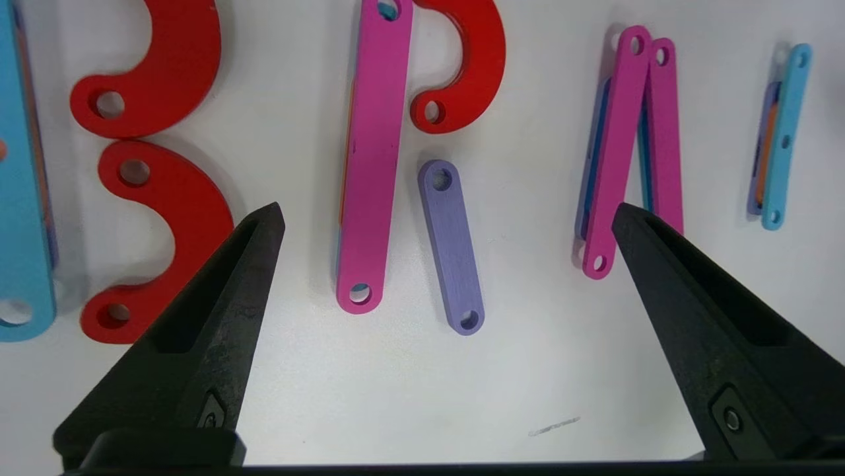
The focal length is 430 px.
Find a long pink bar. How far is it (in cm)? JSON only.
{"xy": [383, 34], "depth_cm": 16.1}
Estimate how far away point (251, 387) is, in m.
0.180
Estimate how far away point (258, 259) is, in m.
0.100
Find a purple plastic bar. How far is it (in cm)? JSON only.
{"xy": [441, 192], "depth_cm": 18.9}
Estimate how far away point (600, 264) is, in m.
0.237
